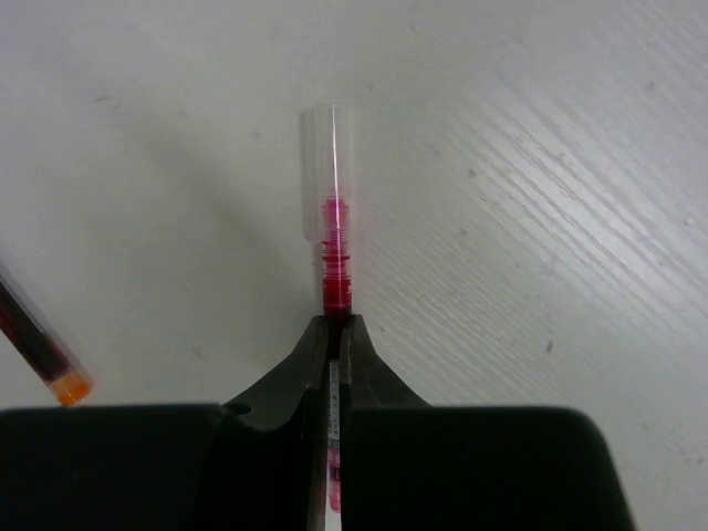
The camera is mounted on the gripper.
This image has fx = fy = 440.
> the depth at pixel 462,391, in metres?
approx. 0.154 metres
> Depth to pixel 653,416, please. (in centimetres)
approx. 15.1 centimetres
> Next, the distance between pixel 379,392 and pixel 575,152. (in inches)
approx. 4.2 inches
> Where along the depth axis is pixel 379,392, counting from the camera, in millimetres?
approx. 82 millimetres
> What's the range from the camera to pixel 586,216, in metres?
approx. 0.143 metres
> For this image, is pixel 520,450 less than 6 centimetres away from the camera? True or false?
true
